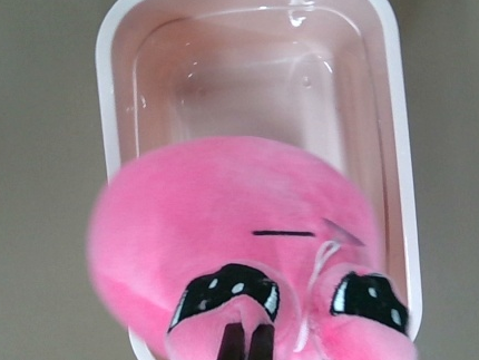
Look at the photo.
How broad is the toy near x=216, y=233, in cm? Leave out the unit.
14.9
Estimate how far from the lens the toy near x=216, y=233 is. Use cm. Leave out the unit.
21.3
